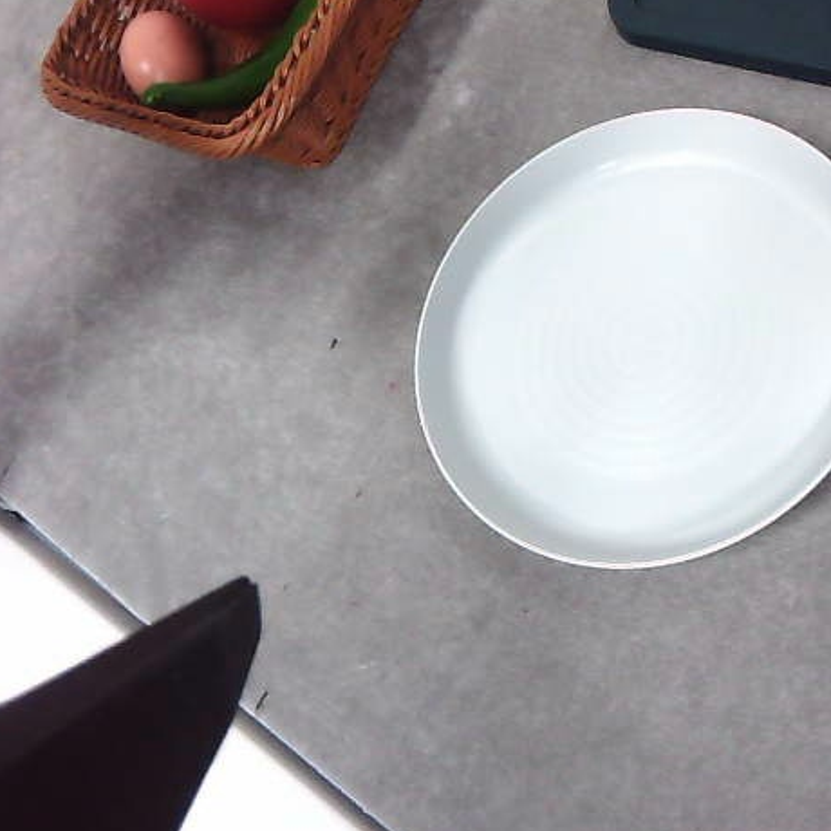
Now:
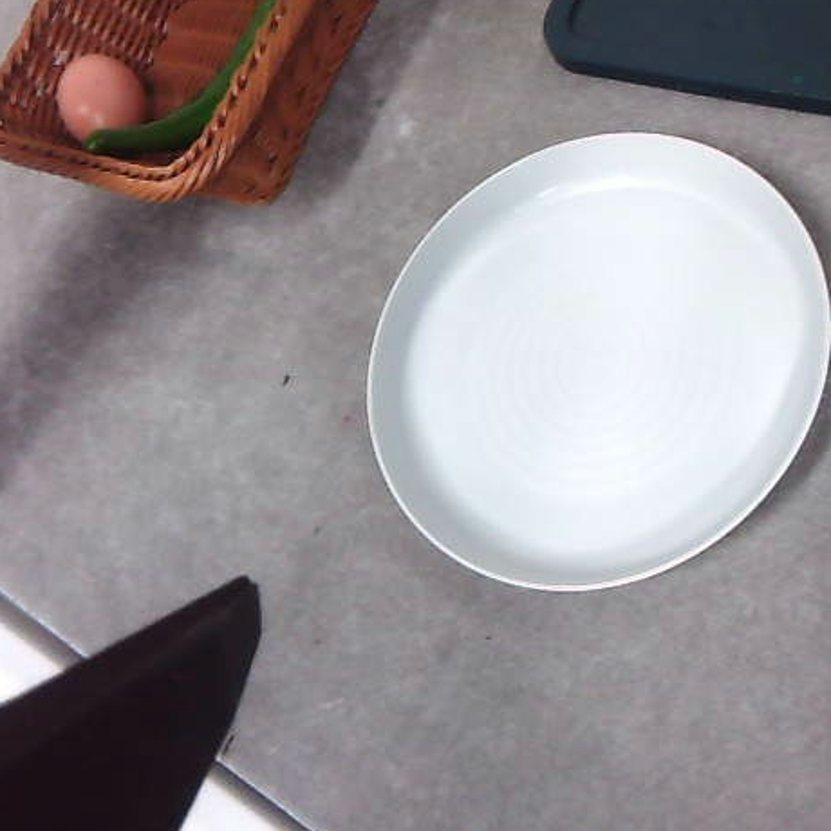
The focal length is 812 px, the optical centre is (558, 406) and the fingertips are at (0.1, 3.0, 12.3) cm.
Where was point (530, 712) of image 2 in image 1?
[563, 687]
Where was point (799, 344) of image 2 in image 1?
out of view
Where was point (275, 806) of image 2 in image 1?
[305, 763]
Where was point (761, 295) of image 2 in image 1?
[820, 281]
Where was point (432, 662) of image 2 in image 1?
[468, 631]
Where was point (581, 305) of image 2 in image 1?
[634, 283]
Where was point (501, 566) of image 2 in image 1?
[542, 540]
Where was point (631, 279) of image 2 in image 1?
[686, 258]
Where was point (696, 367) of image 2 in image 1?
[749, 351]
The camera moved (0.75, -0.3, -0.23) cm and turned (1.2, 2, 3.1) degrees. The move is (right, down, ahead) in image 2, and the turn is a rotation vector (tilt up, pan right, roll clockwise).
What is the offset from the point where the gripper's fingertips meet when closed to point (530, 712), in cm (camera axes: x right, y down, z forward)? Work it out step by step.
Same point in image 1: (563, 687)
Lens distortion: small
Corrected for the turn = (563, 687) rotated by (-1.2, -2, -3.1) degrees = (550, 706)
Shift in x = 550 - 530 = 20 px
Pixels from centre = 550 - 558 = -8 px
Depth = (focal length * move right - pixels from centre * move ahead) / shift = (812 * 0.75 - (-8) * (-0.23)) / 20 = (609 - 1.84) / 20 = 607.16 / 20 = 30.4 cm
Right of the camera = (x - centre x) * depth / focal length = (530 - 558) * 30.4 / 812 = -1.0 cm
Down from the camera = (y - centre y) * depth / focal length = (712 - 406) * 30.4 / 812 = 11.5 cm
Offset = (right, down, depth) - fingertips = (-1.0, 11.5, 30.4) - (0.1, 3.0, 12.3) = (-1.1, 8.5, 18.1) cm
Between the fingers? no
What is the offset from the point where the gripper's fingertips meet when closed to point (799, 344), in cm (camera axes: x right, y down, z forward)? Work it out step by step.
Same point in image 1: out of view, so can't triangulate
Depth by eye: about 29.3 cm
Right of the camera = (x - centre x) * depth / focal length = (799 - 558) * 29.3 / 812 = 8.7 cm
Down from the camera = (y - centre y) * depth / focal length = (344 - 406) * 29.3 / 812 = -2.2 cm
Offset = (right, down, depth) - fingertips = (8.7, -2.2, 29.3) - (0.1, 3.0, 12.3) = (8.6, -5.2, 17.0) cm
Between the fingers? no
